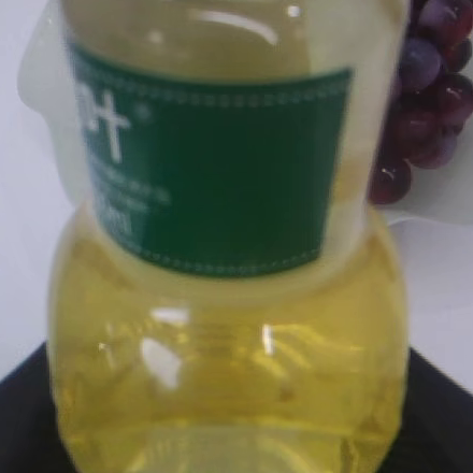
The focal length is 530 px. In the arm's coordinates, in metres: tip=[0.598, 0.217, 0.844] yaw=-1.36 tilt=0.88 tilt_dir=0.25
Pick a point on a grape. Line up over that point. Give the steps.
Grape: at (447, 15)
Going straight down, the gripper lands at: (231, 402)
Offset right in the picture: about 0.077 m
Offset up in the picture: about 0.112 m
Picture right, in the arm's axes = (cos(yaw), sin(yaw)) = (cos(-1.36), sin(-1.36)) = (0.209, -0.978)
Picture up, in the arm's axes = (-sin(yaw), cos(yaw)) = (0.978, 0.209)
Move = offset right * picture right + offset up * picture up = 0.077 * (0.209, -0.978) + 0.112 * (0.978, 0.209) = (0.126, -0.052) m
Target = tip + move = (0.598, 0.217) + (0.126, -0.052) = (0.724, 0.165) m
Distance to move = sqrt(0.126^2 + (-0.052)^2) = 0.136 m
Lined up to begin with (within 0.02 m)? 0.136 >= 0.02, so no
